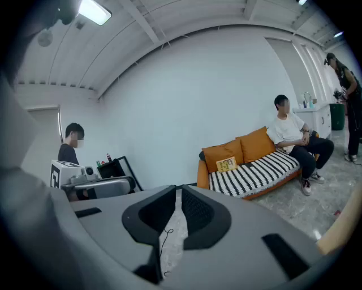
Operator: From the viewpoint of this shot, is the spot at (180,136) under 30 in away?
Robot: No.
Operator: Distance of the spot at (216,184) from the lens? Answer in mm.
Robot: 862 mm.
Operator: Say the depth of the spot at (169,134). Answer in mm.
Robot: 1425 mm.
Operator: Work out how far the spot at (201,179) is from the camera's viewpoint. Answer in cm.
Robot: 85 cm.
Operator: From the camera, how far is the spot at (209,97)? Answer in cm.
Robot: 116 cm.
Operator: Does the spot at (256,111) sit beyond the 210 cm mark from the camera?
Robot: No.
